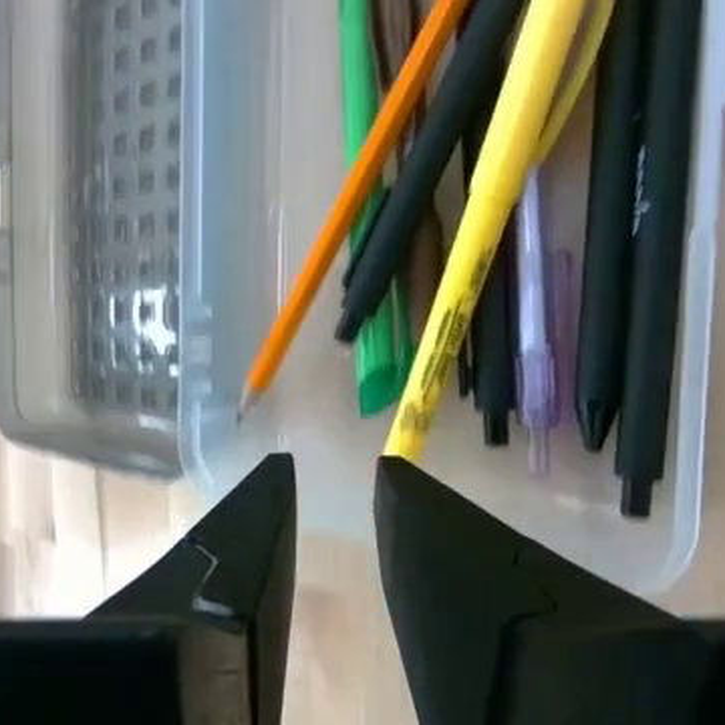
Which side should I shove the yellow pen at (x=486, y=208) from, right or left, so it slides out of the frame across the closer side edge? -> Left
Which way could the yellow pen at (x=486, y=208) slide in the image and risk hitting the orange pencil at (x=343, y=220), left or right? -> Left
